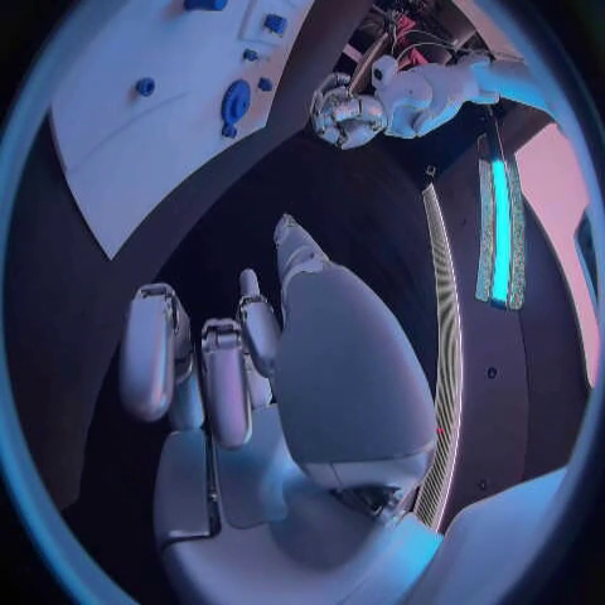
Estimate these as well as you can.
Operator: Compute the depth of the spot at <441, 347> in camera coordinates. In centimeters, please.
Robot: 111.7
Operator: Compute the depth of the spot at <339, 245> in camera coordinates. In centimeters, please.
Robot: 96.4
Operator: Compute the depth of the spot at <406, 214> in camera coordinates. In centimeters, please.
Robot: 154.0
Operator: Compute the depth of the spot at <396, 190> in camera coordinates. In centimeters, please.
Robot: 162.0
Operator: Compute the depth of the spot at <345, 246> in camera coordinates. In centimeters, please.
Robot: 98.5
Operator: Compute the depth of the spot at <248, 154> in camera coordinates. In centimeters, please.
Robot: 35.2
